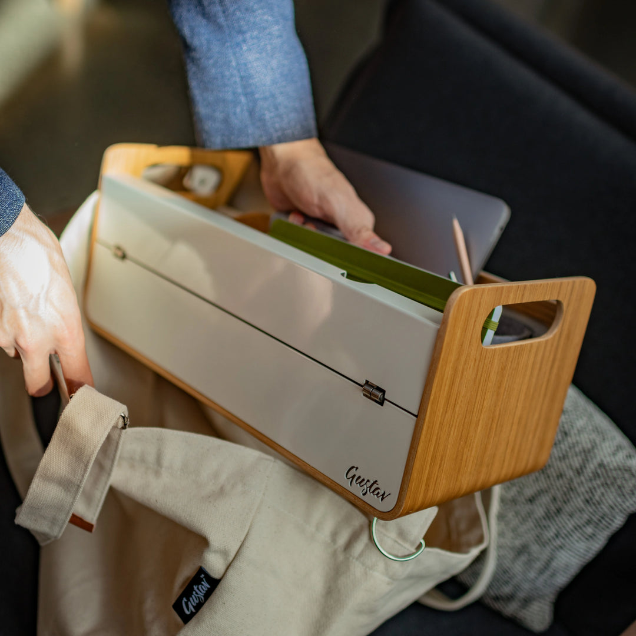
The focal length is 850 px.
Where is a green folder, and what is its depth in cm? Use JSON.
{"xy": [373, 267], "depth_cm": 59.0}
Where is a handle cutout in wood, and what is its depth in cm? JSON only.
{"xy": [524, 322], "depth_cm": 62.2}
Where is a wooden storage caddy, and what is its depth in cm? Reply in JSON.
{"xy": [461, 376], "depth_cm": 51.8}
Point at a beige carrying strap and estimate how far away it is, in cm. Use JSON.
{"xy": [75, 466], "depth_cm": 54.0}
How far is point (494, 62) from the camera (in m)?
0.854
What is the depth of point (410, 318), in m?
0.513
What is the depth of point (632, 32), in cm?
93.2
